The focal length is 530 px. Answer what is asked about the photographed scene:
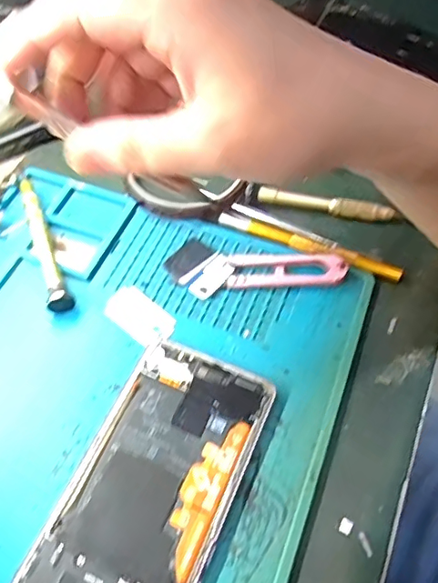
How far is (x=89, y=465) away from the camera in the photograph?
0.830ft

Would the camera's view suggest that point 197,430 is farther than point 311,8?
No

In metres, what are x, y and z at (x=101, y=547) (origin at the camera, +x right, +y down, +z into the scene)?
(-0.052, 0.114, 0.232)

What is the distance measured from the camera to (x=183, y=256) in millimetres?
330

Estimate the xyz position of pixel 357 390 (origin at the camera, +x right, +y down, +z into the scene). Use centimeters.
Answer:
(7.3, 5.3, 28.7)

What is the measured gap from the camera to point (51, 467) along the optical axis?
25.7cm

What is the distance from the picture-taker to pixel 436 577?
0.461 m

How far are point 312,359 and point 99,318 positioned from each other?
0.122m

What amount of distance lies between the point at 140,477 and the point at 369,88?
192 mm

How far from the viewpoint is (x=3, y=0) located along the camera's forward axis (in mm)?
488

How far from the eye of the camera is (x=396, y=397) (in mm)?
284

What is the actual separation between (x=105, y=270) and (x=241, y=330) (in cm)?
9.3

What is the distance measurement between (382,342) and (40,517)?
199 millimetres

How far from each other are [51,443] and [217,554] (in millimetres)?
97

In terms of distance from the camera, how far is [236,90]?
18.6 cm

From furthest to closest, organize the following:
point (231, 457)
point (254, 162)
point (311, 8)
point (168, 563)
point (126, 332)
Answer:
point (311, 8), point (126, 332), point (231, 457), point (168, 563), point (254, 162)

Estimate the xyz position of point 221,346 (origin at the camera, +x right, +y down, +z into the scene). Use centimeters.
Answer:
(0.1, 3.1, 29.8)

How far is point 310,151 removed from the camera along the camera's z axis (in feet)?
0.649

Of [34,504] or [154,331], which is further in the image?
[154,331]

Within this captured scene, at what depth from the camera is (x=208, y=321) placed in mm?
307

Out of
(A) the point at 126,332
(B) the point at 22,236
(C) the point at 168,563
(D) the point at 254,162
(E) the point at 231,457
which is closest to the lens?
(D) the point at 254,162

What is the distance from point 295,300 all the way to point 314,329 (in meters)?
0.022

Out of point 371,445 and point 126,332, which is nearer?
point 371,445
